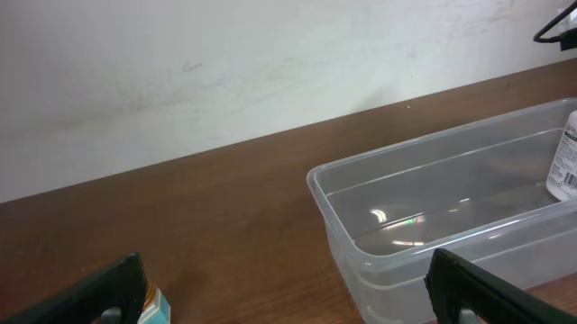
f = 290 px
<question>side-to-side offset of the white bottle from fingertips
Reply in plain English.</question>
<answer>Just about 30.2 cm right.</answer>
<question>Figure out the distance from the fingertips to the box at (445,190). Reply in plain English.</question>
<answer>I'd put it at 30.5 cm.</answer>
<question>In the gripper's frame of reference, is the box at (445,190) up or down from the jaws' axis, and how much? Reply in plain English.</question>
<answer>Shift 10.6 cm down.</answer>
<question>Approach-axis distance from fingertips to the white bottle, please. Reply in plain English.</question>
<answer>20.9 cm along the approach axis.</answer>
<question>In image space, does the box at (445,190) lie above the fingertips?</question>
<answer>Yes.</answer>
